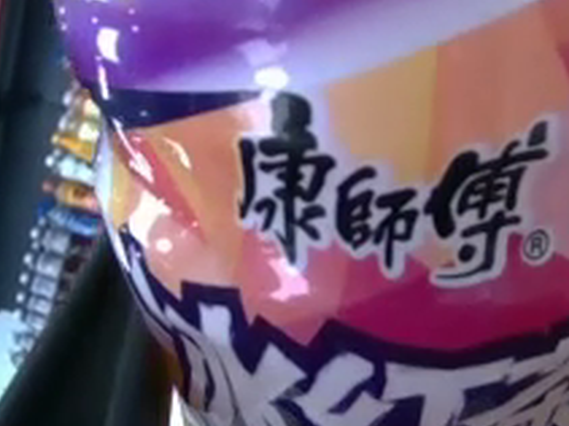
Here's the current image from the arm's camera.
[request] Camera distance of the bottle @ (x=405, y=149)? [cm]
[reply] 6.6 cm
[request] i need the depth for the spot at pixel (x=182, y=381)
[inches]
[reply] 3.5 in
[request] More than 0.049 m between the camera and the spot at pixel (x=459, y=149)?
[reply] yep
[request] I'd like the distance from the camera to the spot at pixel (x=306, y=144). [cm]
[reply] 6.6 cm
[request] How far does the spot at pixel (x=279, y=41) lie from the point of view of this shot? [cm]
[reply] 6.2 cm
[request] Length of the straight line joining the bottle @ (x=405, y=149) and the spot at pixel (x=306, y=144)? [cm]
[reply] 0.7 cm
